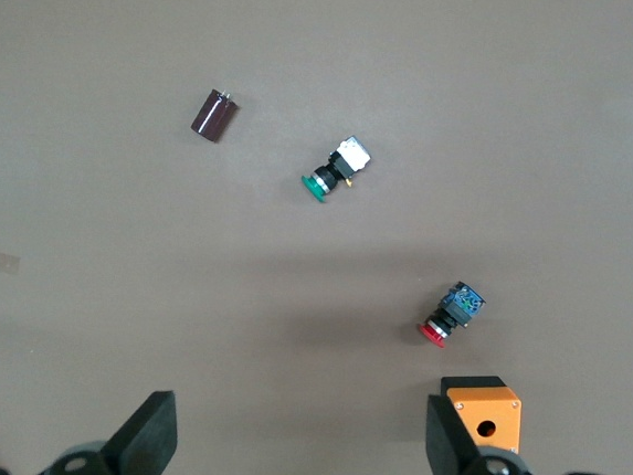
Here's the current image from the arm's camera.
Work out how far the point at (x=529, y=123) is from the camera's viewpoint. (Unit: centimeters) 49.4 cm
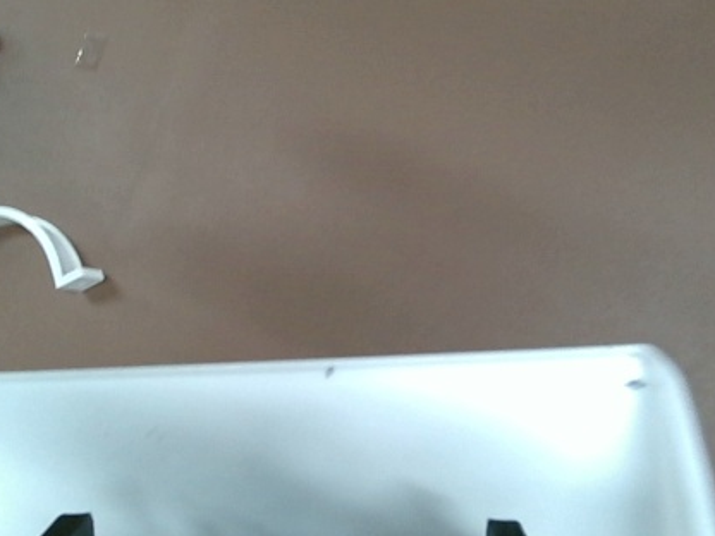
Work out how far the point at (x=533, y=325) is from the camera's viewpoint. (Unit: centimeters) 40.6 cm
